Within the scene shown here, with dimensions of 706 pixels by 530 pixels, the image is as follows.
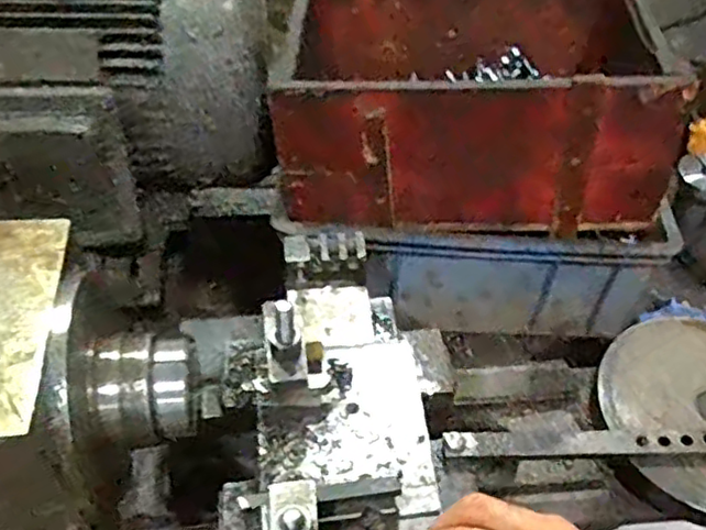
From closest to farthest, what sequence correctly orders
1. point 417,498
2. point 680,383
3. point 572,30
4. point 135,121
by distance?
point 417,498
point 680,383
point 135,121
point 572,30

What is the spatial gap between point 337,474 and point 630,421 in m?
0.253

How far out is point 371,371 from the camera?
0.509 metres

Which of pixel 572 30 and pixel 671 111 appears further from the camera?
pixel 572 30

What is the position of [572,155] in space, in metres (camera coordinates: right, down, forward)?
(0.197, -0.095, 0.642)

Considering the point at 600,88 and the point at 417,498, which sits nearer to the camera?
the point at 417,498

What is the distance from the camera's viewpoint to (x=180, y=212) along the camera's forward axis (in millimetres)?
688

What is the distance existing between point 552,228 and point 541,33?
23.4 centimetres

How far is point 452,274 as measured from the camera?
0.729 metres

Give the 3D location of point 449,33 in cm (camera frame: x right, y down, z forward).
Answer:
(10.8, -24.9, 81.7)

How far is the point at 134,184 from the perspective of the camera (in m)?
0.654

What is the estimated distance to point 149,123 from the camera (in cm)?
65.3

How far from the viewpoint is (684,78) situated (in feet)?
1.999

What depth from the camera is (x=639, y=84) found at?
1.973ft

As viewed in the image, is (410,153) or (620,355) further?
(410,153)

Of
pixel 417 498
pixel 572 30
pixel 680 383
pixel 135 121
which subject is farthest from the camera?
pixel 572 30

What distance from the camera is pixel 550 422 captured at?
59.0cm

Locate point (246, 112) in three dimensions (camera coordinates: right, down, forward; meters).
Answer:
(-0.096, -0.137, 0.692)

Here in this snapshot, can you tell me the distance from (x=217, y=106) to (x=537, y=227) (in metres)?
0.321

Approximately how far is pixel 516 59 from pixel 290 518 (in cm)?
61.4

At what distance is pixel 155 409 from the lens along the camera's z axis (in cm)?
43.8

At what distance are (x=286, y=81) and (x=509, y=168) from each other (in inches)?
8.39

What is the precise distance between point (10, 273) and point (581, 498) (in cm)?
42.1
